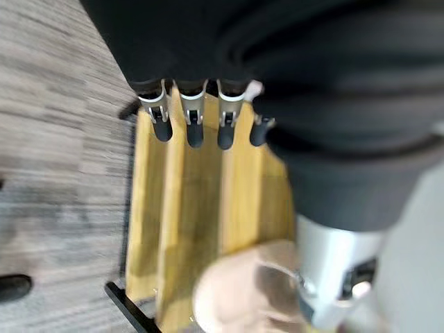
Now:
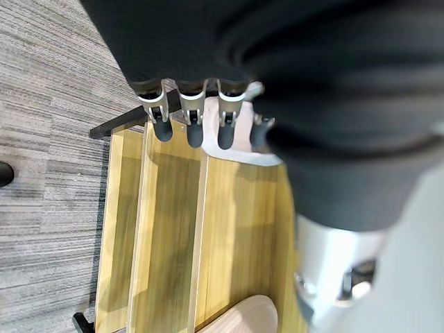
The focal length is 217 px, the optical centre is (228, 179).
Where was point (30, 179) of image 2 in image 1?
[67, 153]
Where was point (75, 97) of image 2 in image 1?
[107, 82]
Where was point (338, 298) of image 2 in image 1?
on the gripper
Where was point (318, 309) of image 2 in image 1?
on the gripper
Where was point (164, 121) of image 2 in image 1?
on the gripper
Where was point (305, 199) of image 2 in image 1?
on the gripper
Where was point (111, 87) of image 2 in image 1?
hidden
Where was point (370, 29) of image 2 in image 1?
on the gripper
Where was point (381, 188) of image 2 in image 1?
on the gripper
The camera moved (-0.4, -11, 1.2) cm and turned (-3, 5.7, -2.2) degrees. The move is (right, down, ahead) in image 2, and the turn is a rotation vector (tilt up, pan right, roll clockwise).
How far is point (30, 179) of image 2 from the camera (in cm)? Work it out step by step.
Match in image 1: (67, 153)
Lens distortion: small
Without the rotation = (67, 153) rotated by (3, -5.7, 2.2) degrees = (31, 131)
Parallax in y = 131 - 179 = -48 px
Pixels from centre = 131 - 179 = -48 px
Depth = (focal length · move down - pixels from centre · move ahead) / parallax = (217 · (-11) - (-48) · 1.2) / (-48) = (-2387 - (-57.6)) / (-48) = -2329.4 / (-48) = 48.5 cm
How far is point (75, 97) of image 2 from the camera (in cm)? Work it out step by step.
Match in image 1: (107, 82)
Lens distortion: small
Without the rotation = (107, 82) rotated by (3, -5.7, 2.2) degrees = (78, 56)
Parallax in y = 56 - 97 = -41 px
Pixels from centre = 56 - 179 = -123 px
Depth = (focal length · move down - pixels from centre · move ahead) / parallax = (217 · (-11) - (-123) · 1.2) / (-41) = (-2387 - (-147.6)) / (-41) = -2239.4 / (-41) = 54.6 cm
